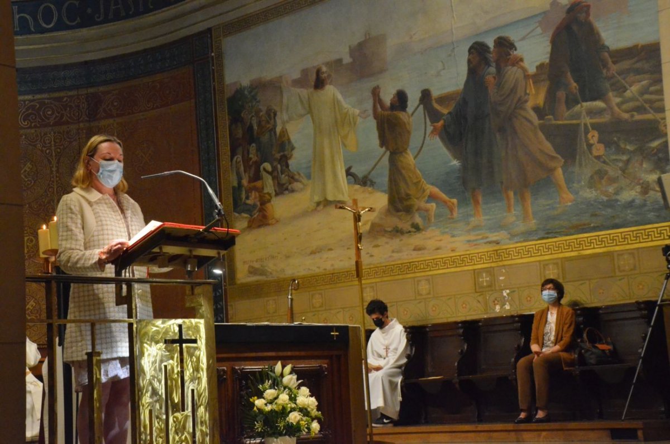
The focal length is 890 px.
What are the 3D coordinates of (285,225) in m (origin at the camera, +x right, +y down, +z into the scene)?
(-0.60, 0.05, 10.71)

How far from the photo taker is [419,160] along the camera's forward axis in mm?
9688

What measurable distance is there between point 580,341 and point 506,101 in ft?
8.81

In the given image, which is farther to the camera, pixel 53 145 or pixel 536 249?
pixel 53 145

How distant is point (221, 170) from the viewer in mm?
11383

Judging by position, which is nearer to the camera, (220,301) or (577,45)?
(577,45)

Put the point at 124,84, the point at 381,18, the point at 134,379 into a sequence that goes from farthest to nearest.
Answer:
1. the point at 124,84
2. the point at 381,18
3. the point at 134,379

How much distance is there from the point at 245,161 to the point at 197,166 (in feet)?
2.55

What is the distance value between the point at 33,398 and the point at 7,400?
7208mm

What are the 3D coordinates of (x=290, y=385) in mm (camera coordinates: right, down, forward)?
(-255, 940, 5102)

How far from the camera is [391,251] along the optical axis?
9789 mm

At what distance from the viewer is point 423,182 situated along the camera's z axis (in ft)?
31.6

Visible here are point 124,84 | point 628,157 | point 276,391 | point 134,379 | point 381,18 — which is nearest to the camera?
point 134,379

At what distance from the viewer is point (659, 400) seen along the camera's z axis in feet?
24.7

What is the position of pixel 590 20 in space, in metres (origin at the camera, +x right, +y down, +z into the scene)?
(2.46, -1.93, 8.52)

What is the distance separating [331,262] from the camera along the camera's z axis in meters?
10.3

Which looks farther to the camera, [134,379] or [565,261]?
[565,261]

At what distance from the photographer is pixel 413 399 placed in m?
8.94

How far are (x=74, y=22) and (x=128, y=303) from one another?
9.78 meters

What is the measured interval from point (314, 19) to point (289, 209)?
2341 millimetres

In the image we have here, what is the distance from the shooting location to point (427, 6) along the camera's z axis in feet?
32.0

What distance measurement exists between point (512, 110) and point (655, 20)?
1.61m

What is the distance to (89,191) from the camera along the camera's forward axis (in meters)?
4.00
